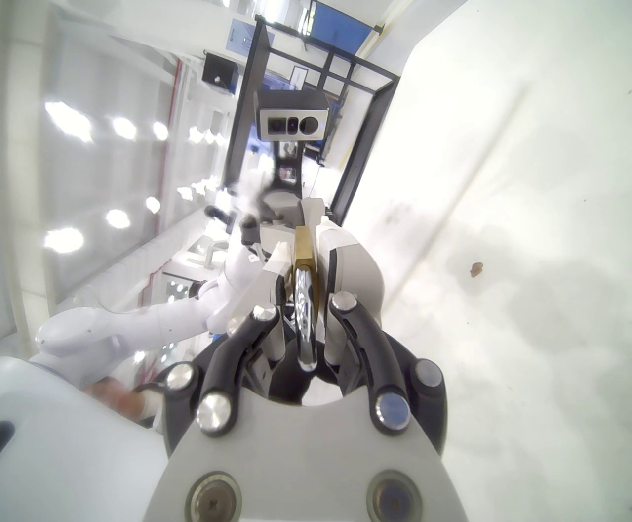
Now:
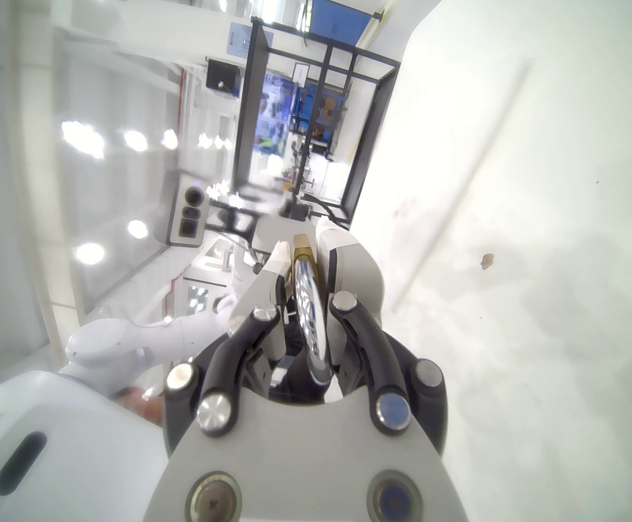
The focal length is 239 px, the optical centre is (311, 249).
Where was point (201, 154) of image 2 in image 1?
[191, 148]
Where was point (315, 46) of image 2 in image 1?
[314, 51]
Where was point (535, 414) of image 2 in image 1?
[517, 416]
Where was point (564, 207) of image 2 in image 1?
[551, 222]
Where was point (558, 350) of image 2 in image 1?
[541, 355]
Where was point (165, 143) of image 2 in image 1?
[155, 133]
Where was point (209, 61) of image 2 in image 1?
[207, 55]
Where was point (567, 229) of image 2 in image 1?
[554, 243]
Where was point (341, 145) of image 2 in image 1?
[334, 151]
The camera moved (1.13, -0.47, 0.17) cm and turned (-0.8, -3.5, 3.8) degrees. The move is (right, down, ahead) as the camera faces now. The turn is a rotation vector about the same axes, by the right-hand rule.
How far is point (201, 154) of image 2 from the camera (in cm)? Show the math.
Match in image 1: (191, 148)
Lens distortion: small
Without the rotation = (191, 148) rotated by (0.8, 3.5, -3.8) degrees = (202, 155)
Disparity in x = 202 - 201 = 1 px, too small to triangulate
Depth by eye ≈ 506.6 cm
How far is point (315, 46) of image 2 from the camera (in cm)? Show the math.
Match in image 1: (314, 51)
Lens distortion: too large to triangulate
Depth by eye ≈ 340.2 cm
